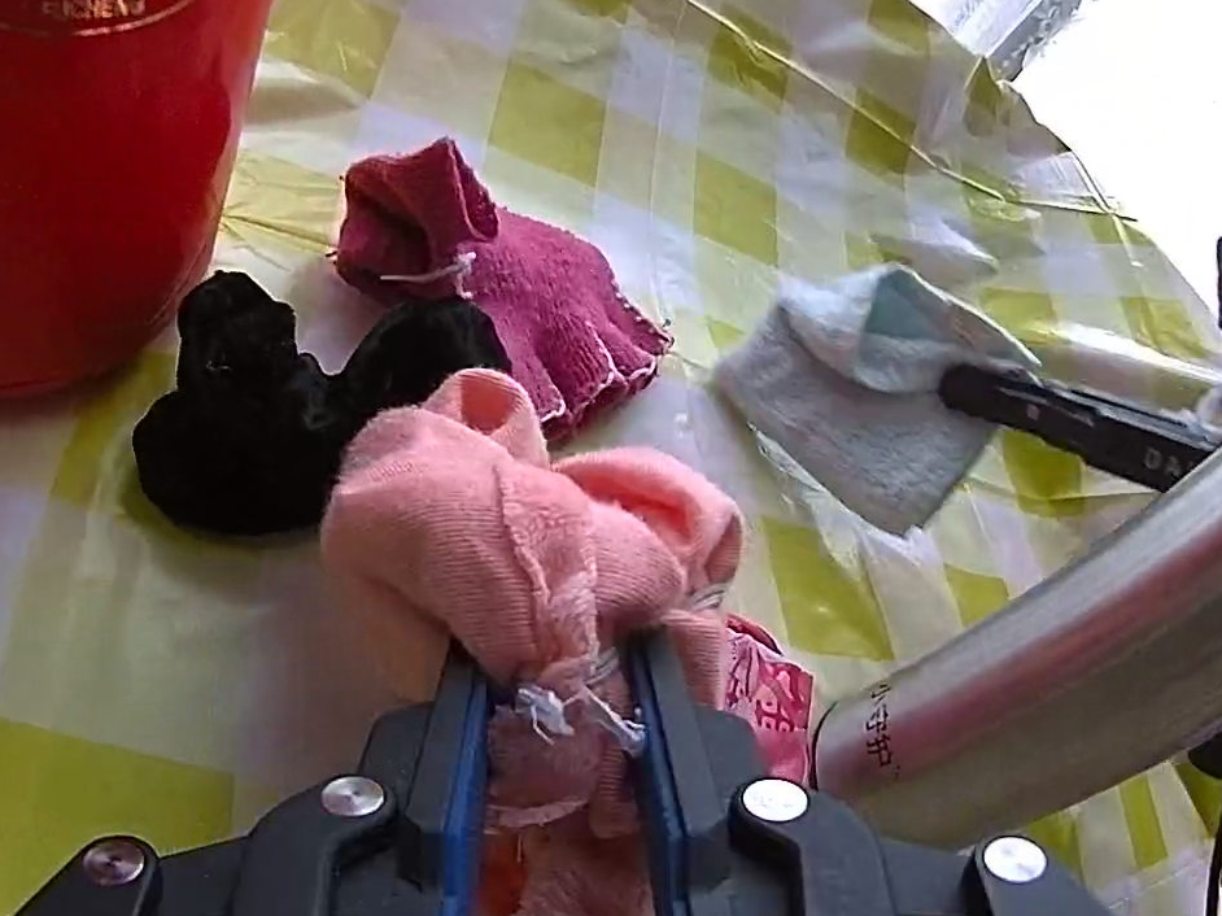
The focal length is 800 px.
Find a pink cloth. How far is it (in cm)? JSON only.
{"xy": [422, 231], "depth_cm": 24.2}
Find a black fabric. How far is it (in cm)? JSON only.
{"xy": [248, 436], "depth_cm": 17.0}
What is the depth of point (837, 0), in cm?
47.0
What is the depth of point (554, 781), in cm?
10.7
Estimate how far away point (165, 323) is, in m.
0.21
